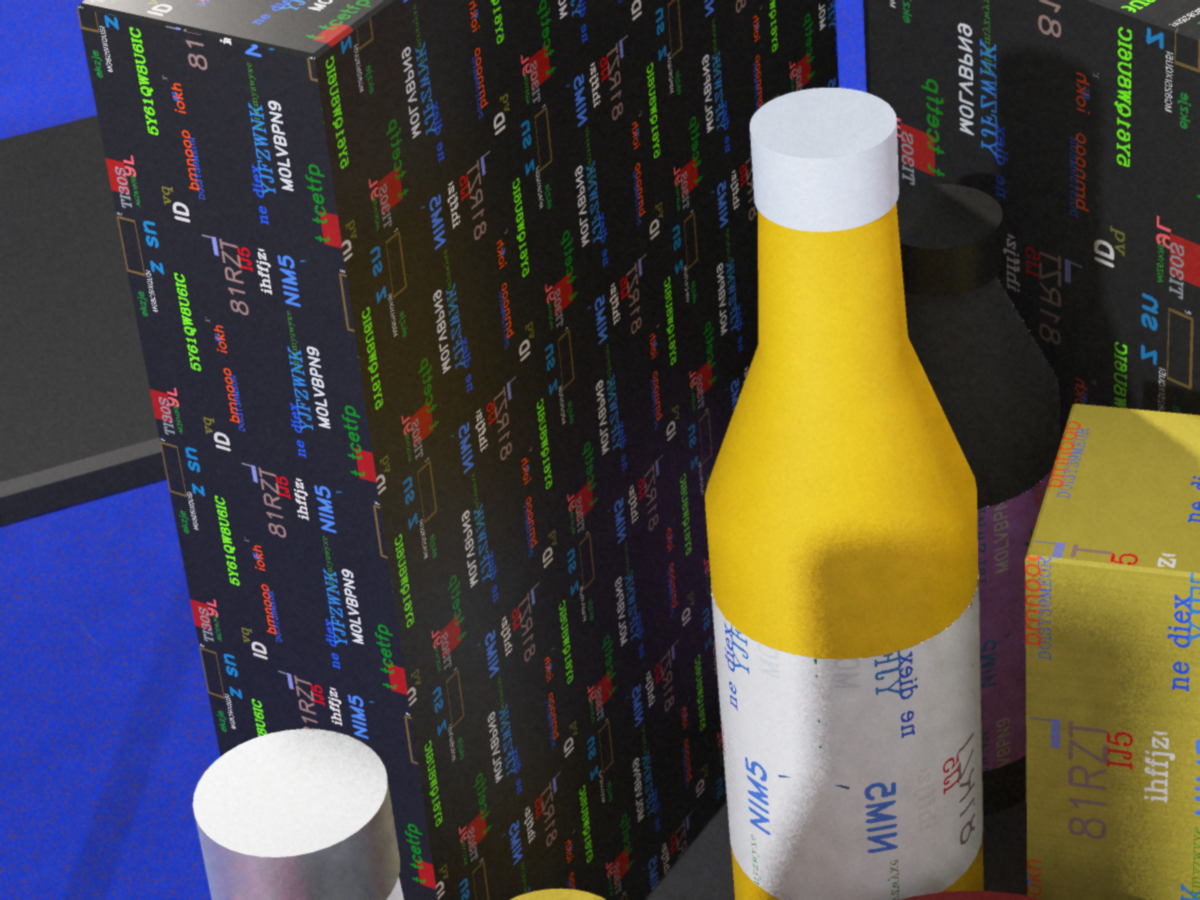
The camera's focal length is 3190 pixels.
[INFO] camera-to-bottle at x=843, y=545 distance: 678 mm.
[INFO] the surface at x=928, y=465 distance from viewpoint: 682 mm.
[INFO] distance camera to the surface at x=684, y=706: 796 mm.
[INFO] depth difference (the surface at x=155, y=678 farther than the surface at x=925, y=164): 1606 mm.
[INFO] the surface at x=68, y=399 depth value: 1885 mm.
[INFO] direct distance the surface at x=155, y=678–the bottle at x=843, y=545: 1781 mm.
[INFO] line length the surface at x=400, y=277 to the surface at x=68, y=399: 1280 mm.
